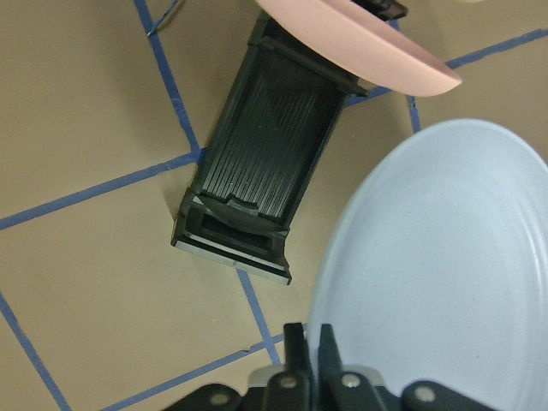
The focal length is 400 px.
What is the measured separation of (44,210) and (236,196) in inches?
7.38

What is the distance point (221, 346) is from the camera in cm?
46.2

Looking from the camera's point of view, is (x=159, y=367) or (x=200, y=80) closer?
(x=200, y=80)

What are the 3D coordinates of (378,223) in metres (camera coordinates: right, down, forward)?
(0.046, 0.008, 0.181)

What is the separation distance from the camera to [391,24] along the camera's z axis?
1.366ft

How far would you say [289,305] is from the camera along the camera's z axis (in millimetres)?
469

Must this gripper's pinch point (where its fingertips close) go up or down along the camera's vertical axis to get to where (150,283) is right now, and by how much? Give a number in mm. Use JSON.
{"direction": "down", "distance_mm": 27}

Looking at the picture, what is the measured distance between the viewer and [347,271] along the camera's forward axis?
171 millimetres

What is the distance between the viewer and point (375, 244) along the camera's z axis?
0.183 metres

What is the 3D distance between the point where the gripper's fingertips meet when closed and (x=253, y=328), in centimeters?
32.0

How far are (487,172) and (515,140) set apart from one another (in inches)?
0.79

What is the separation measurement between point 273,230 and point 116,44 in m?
0.236

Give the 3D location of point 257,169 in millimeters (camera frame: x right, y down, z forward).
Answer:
(-21, -36, 407)

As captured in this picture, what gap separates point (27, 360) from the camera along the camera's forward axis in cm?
41.8

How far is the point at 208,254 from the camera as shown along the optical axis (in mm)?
372

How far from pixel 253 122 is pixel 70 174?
0.185 metres

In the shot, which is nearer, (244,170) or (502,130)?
(502,130)

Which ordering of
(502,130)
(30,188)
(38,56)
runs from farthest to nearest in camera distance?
(30,188) → (38,56) → (502,130)

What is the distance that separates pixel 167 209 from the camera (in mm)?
411

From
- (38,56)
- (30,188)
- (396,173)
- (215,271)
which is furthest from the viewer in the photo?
(215,271)

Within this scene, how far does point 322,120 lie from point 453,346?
25.7 centimetres

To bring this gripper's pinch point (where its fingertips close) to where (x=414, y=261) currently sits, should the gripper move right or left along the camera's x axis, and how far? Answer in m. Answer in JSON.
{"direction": "right", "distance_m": 0.056}

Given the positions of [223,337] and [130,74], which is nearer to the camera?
[130,74]

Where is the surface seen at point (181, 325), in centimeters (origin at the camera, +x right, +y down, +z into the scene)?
(-10.9, 13.6, 44.5)

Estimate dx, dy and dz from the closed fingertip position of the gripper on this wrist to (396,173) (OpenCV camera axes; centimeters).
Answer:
(4.1, -7.2, 1.6)

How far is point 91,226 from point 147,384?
0.196 meters

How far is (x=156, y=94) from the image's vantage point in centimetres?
38.4
